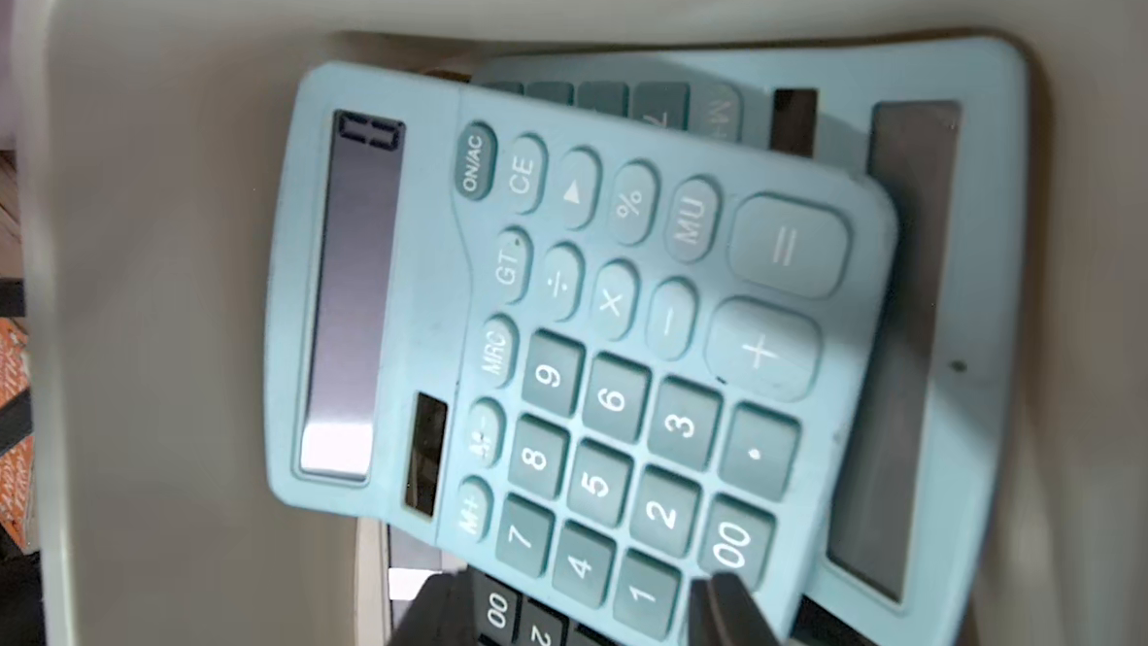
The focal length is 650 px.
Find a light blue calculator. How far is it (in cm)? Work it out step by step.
Position in the image: (577, 304)
Opposite edges: (504, 582), (608, 117)
Span in pixels = √((608 − 504)² + (582 − 117)²) = 476 px
True span ≈ 11.6 cm
Distance = focal length × true span ÷ span in pixels = 650 × 11.6 ÷ 476 = 15.8 cm
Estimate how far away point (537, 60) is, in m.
0.172
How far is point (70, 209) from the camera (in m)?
0.149
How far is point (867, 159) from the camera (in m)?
0.135
